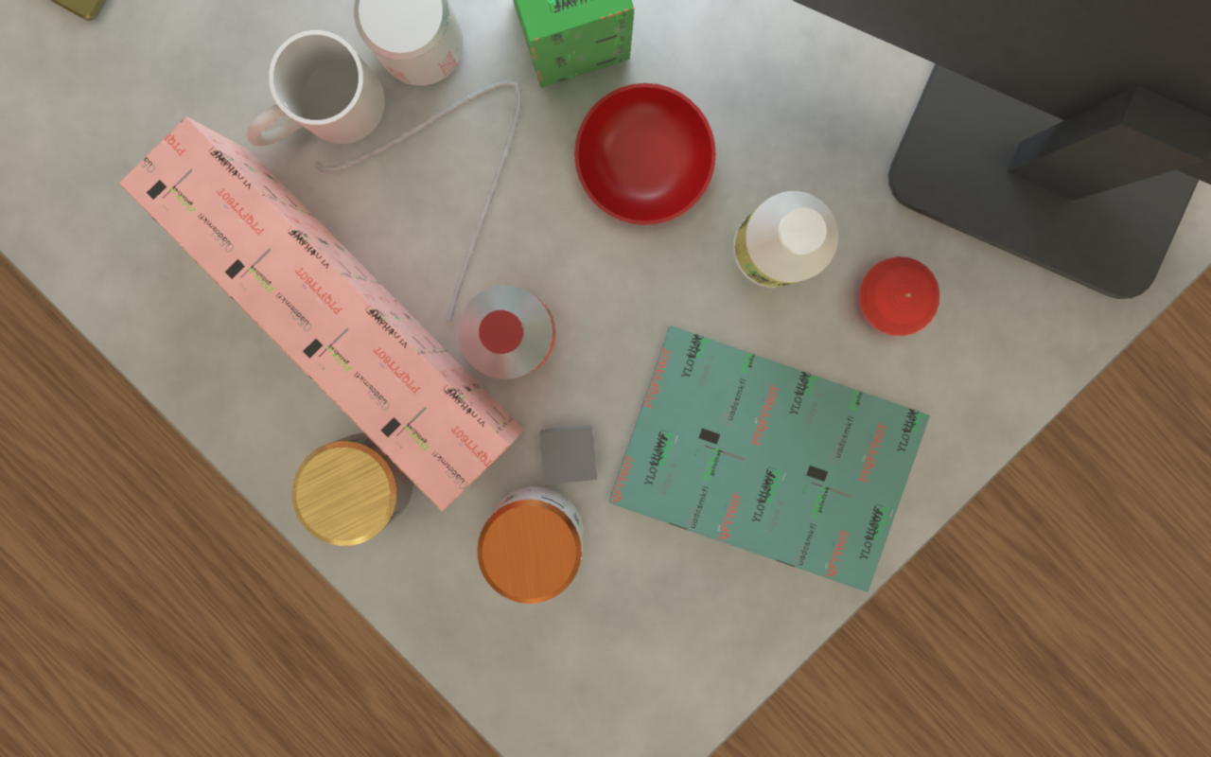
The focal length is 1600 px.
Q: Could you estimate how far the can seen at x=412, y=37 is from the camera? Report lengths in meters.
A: 1.11
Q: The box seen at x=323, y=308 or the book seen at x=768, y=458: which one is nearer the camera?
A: box
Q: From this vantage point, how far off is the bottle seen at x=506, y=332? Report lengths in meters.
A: 1.09
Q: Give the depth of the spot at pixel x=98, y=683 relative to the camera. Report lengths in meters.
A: 2.02
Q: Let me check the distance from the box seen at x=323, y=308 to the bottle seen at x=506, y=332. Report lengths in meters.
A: 0.12
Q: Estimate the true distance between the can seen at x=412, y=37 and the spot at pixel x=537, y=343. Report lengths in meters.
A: 0.23
